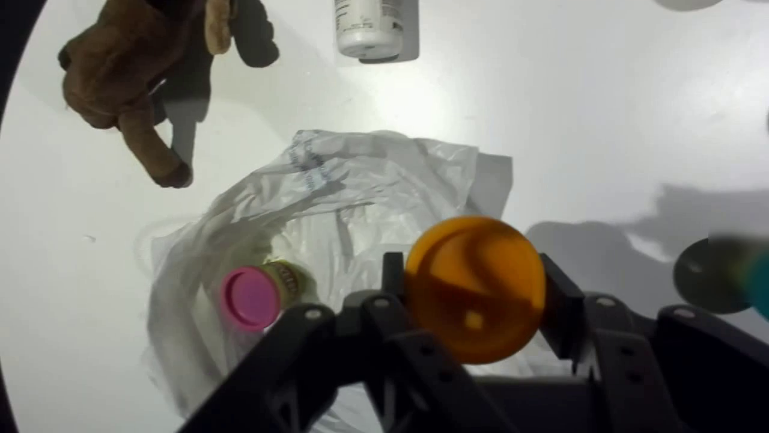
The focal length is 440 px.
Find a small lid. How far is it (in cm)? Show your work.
Pixel: (249, 290)
Edge pixels: (249, 266), (251, 330)
Apparent size = √((251 − 249)² + (330 − 266)²) = 64 px
Real size ≈ 5.0 cm
Depth = focal length × real size ÷ apparent size = 440 × 5.0 ÷ 64 = 34.4 cm
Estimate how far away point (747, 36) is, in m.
0.262
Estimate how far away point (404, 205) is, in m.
0.314
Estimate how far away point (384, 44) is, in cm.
29.5
